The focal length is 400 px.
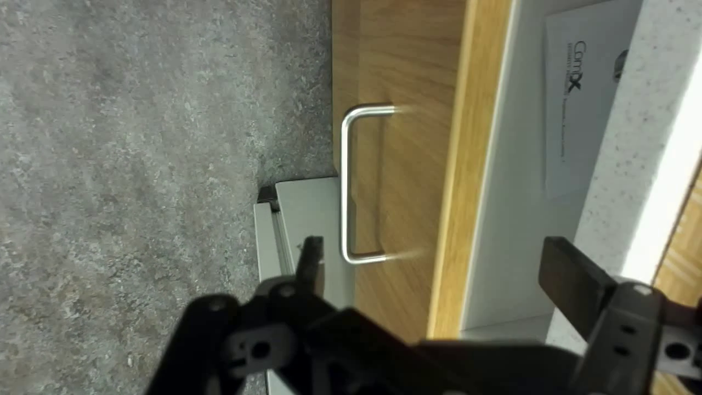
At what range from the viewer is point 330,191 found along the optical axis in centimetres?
98.9

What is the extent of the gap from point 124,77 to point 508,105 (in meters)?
0.87

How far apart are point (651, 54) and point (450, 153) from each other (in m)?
0.08

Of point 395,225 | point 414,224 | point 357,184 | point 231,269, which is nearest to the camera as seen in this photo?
point 414,224

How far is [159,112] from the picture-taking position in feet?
3.06

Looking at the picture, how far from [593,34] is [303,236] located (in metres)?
0.60

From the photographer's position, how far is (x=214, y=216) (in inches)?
42.08

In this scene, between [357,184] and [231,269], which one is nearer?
[357,184]

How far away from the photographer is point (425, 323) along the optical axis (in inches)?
8.47

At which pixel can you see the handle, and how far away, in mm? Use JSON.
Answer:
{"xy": [345, 181], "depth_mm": 247}

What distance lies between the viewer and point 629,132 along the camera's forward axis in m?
0.17

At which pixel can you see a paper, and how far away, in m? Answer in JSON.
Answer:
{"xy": [581, 99], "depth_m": 0.313}

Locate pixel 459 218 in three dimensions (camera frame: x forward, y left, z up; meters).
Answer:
(0.185, -0.049, -0.009)

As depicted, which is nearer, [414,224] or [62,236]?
[414,224]

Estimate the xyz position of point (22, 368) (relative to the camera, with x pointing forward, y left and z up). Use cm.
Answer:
(111.5, 91.4, -47.3)

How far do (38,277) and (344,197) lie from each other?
112.6 centimetres

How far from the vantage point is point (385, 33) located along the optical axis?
0.768ft

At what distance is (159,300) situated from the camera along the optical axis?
1.13 meters

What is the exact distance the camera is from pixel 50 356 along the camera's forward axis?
3.674 feet
